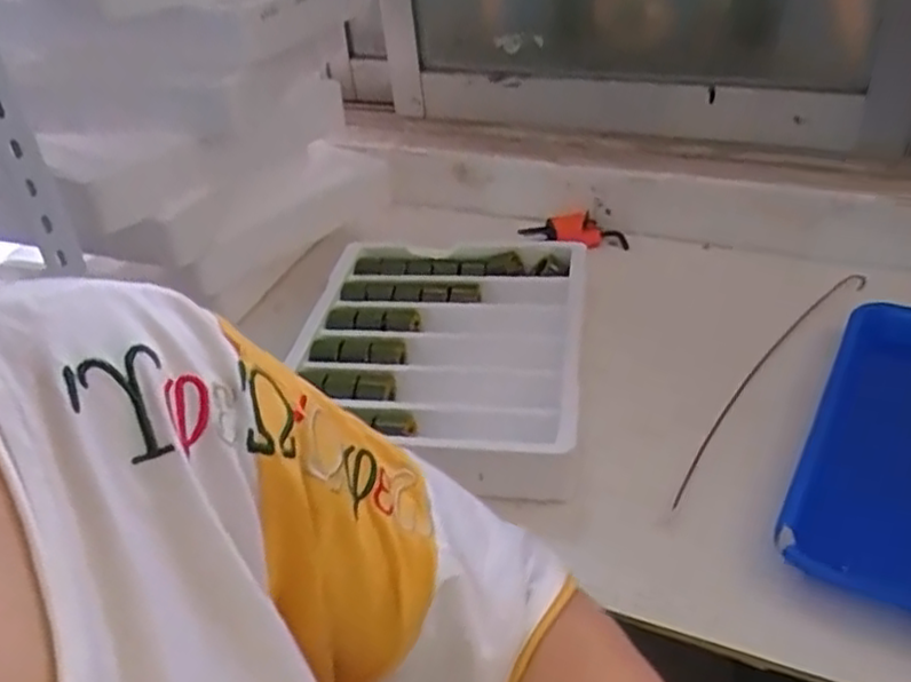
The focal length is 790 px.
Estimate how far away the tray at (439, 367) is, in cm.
71.9
